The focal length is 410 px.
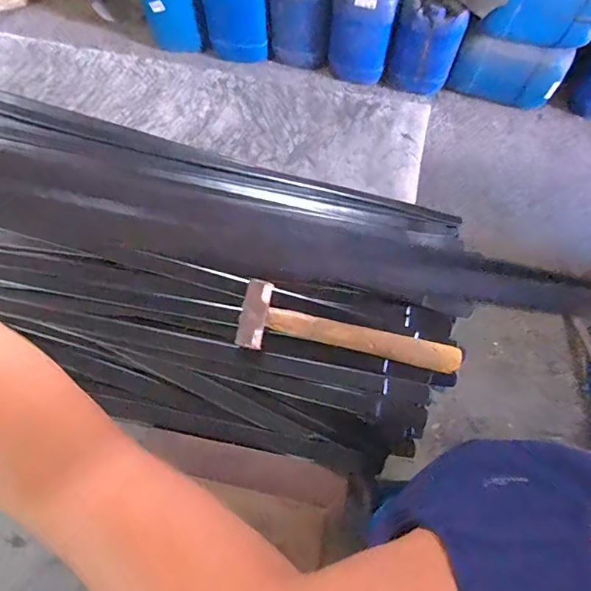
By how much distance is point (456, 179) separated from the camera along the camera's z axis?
1.670m

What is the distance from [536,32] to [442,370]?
5.070 feet

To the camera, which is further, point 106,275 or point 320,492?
point 106,275

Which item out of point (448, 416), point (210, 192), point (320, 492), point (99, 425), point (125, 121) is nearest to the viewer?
point (99, 425)

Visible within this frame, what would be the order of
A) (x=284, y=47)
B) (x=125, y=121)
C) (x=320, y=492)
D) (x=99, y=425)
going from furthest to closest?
(x=284, y=47), (x=125, y=121), (x=320, y=492), (x=99, y=425)

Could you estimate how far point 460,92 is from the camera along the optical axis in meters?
1.744

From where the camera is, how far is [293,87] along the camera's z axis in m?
0.832

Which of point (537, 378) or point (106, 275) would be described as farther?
point (537, 378)

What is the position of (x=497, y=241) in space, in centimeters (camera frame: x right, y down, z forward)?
(80.6, -21.6, 165.1)

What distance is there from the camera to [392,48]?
1685mm

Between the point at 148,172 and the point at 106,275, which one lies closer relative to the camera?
the point at 106,275

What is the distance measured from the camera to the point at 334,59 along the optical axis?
1751 millimetres

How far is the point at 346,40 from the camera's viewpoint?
5.561ft

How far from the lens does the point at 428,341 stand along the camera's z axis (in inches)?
23.95

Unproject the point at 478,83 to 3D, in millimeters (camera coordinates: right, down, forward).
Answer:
(751, -868, 1692)

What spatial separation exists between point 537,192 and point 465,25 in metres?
0.678

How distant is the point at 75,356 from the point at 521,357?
1343mm

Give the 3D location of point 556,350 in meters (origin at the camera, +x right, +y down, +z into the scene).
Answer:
(0.894, 0.187, 1.415)

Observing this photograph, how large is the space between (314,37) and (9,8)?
144.3 centimetres

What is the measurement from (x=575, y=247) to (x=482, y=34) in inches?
34.67

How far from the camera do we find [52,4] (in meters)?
1.933

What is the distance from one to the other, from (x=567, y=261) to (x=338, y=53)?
1242 mm

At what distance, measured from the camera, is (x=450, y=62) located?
1665mm
